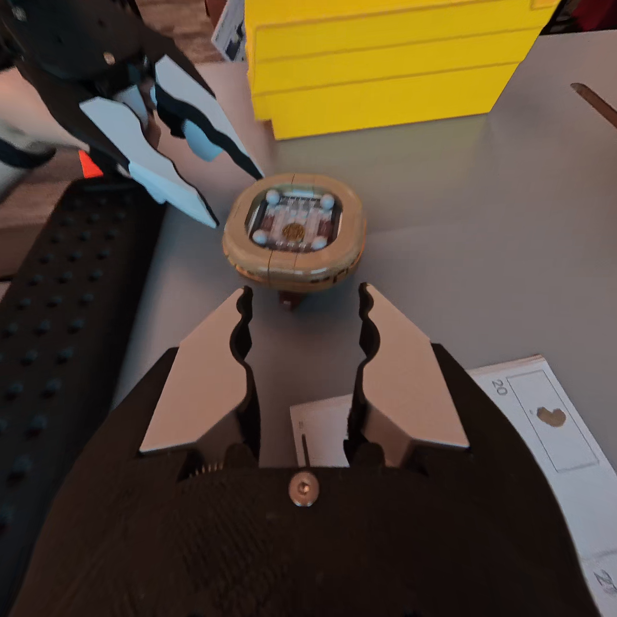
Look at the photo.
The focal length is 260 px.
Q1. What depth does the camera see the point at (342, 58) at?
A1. 10 inches

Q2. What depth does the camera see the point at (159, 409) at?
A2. 3 inches

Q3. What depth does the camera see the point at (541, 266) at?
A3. 8 inches

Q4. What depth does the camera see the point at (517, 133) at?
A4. 12 inches

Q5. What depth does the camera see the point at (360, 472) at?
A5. 2 inches

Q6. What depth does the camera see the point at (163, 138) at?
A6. 13 inches

